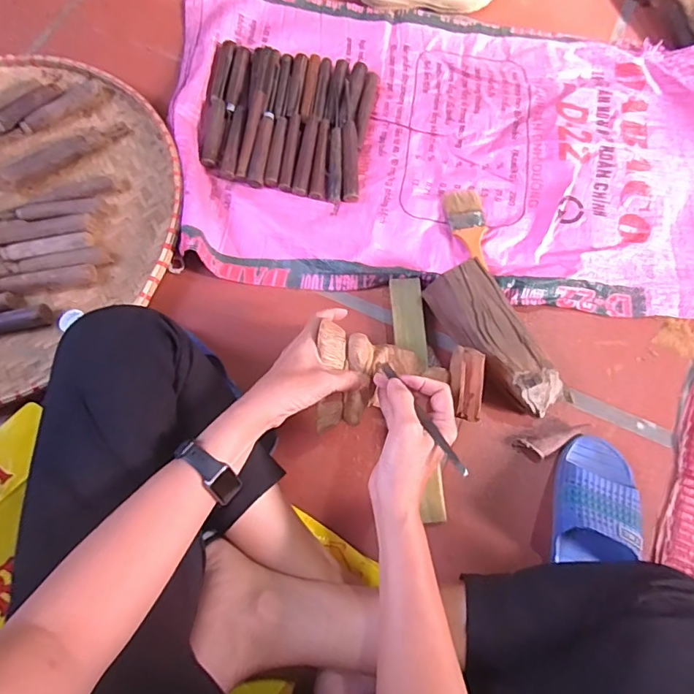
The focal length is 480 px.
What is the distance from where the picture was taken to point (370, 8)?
0.756 m

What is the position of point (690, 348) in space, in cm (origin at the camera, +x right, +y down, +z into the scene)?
(42.9, 0.2, 60.1)

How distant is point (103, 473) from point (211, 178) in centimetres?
41.8

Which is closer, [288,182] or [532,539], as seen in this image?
[532,539]

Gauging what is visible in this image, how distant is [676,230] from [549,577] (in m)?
0.511

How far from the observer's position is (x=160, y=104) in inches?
27.56

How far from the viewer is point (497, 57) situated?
734mm

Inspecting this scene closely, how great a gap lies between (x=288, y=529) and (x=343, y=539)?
0.080 meters

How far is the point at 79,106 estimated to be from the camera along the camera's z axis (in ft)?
2.211

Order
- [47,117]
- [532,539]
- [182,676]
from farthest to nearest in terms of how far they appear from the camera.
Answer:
[47,117] → [532,539] → [182,676]

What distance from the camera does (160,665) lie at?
0.371 m

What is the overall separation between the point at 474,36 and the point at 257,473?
722 millimetres

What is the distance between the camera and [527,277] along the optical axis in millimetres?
606

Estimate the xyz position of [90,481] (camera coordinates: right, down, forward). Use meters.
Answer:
(-0.213, 0.112, 0.401)

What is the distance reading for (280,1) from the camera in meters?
0.756

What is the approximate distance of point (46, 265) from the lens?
59.6 cm

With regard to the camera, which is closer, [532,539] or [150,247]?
[532,539]

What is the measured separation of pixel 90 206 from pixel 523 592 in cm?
65.6

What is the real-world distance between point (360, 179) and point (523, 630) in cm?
54.8

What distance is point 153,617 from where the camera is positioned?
383mm

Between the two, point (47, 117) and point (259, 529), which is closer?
point (259, 529)

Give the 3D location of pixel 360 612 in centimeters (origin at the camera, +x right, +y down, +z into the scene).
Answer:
(1.2, 23.7, 42.9)

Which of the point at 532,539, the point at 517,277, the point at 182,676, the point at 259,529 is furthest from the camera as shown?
the point at 517,277
